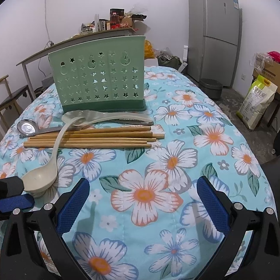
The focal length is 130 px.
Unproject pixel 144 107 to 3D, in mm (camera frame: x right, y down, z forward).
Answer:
(10, -65, 258)

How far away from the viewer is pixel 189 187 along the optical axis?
13.5cm

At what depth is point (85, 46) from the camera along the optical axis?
6.59 inches

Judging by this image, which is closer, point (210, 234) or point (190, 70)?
point (210, 234)

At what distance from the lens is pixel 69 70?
0.196 meters

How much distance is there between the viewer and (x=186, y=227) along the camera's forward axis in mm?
101

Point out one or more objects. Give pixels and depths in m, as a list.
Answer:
- green utensil holder (100, 80): 0.215 m

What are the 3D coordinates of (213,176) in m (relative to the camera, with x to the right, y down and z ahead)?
(0.090, 0.045, 0.141)

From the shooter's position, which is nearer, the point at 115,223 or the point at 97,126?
the point at 115,223

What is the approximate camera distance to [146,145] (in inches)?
7.12

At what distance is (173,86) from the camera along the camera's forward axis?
1.015 ft

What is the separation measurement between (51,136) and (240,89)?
7.662 ft

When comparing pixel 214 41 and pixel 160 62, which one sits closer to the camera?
pixel 214 41

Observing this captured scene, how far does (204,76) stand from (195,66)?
22.4 cm

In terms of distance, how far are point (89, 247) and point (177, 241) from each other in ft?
0.268

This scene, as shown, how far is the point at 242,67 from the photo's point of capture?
1341 millimetres

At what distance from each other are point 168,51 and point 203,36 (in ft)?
2.013

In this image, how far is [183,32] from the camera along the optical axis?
1581mm
